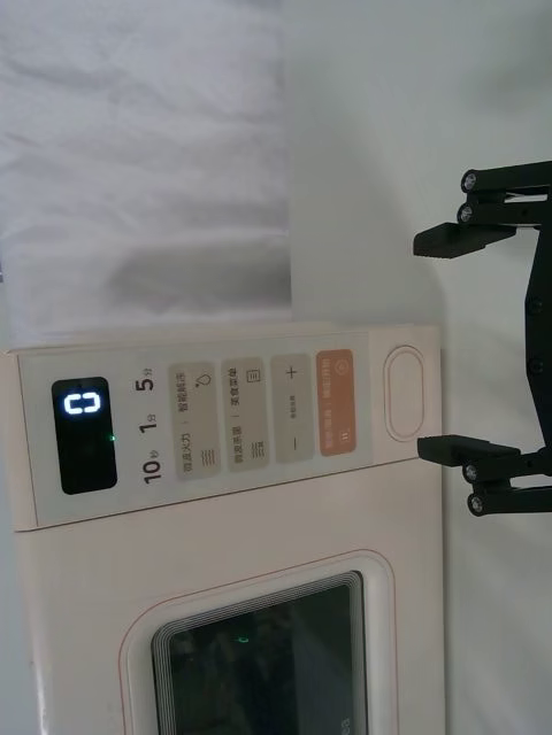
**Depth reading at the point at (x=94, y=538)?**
Around 21.0 cm

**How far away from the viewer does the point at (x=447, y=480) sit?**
Around 30.0 cm

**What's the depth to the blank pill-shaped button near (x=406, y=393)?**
Around 27.1 cm

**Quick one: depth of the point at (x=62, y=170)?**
Around 48.5 cm

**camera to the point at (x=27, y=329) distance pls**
Around 49.2 cm

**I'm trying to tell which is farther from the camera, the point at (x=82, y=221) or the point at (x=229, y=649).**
The point at (x=82, y=221)

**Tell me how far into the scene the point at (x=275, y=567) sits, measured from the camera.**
Around 24.8 cm

